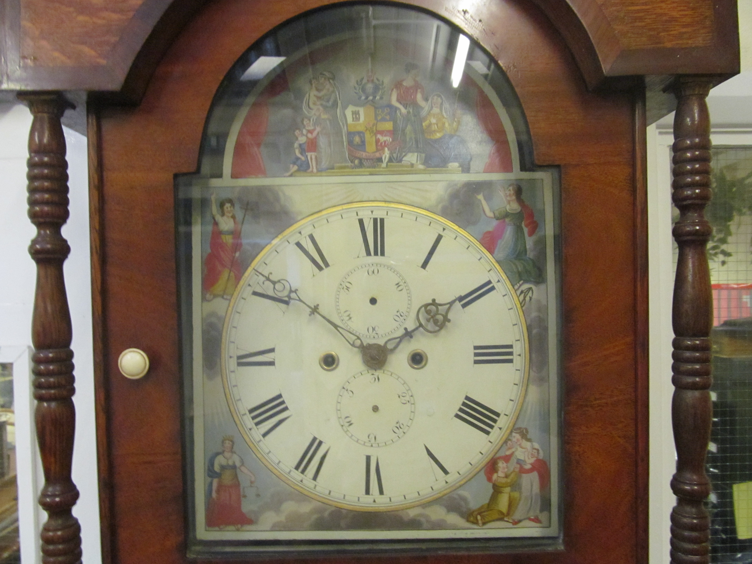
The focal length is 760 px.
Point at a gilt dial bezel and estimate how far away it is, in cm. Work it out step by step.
Location: (407, 348)
Opposite edges: (353, 508), (398, 204)
Size in the image = sqrt((398 - 353)^2 + (508 - 204)^2) = 307 px
Real size ≈ 29.0 cm
Distance from the camera = focal length * real size / size in the image = 760 * 29.0 / 307 = 71.8 cm
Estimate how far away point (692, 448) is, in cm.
64.9
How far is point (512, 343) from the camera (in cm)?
71.3
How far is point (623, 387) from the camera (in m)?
0.679
